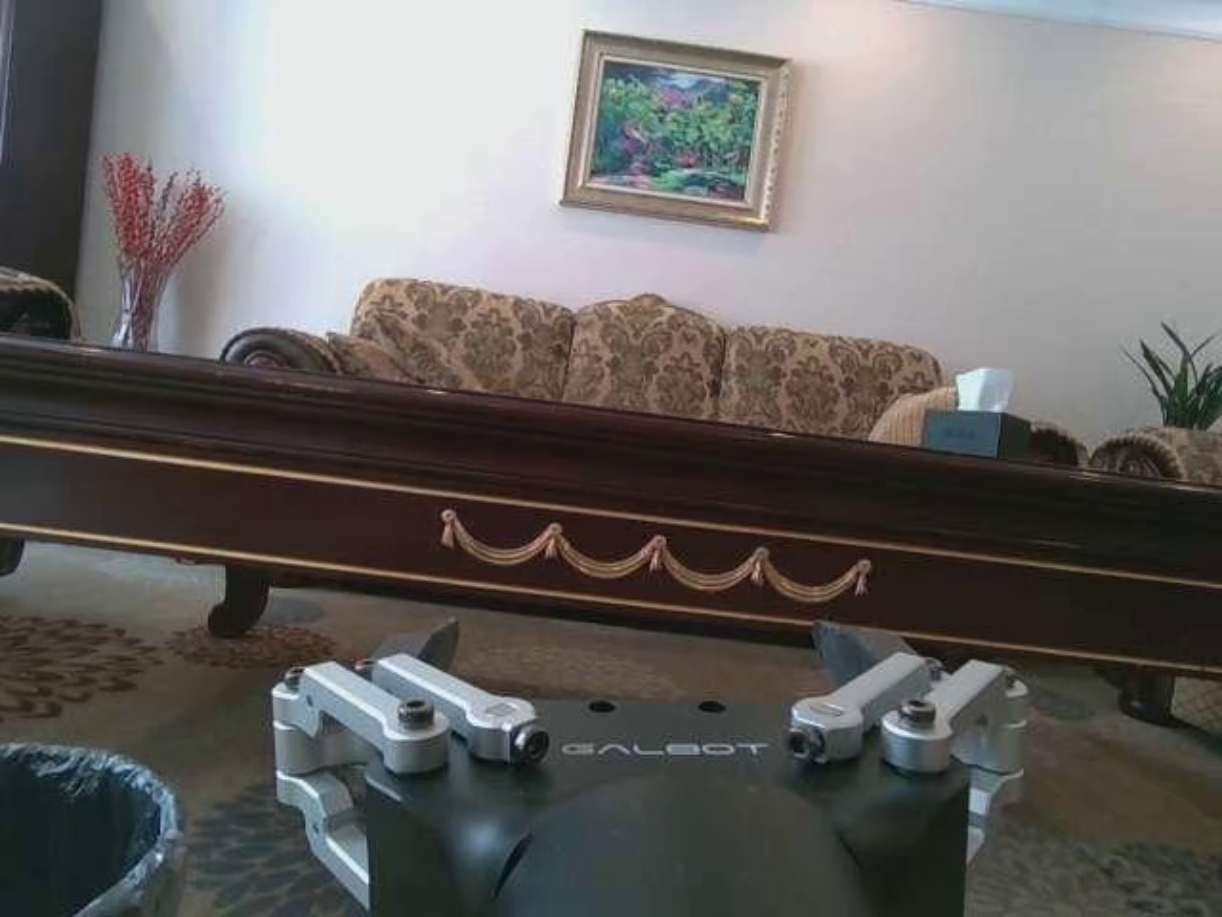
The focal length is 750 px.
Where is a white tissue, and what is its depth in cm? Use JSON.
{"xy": [986, 390], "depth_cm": 116.2}
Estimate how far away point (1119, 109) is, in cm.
285.3
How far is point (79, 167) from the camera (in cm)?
272.7
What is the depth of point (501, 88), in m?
2.810
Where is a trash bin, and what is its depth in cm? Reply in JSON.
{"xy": [90, 831], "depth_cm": 41.0}
